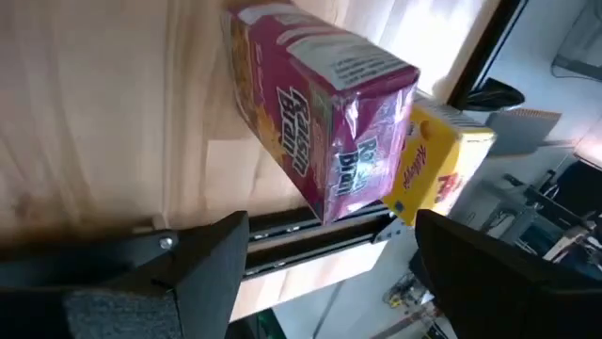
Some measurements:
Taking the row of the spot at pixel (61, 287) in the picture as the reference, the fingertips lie above it.
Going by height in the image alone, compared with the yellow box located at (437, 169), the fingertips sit lower.
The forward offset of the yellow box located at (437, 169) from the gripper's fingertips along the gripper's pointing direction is 7 cm.
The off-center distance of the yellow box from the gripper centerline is 7 cm to the right.
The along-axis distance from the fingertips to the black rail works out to 22 cm.
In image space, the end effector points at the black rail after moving down.
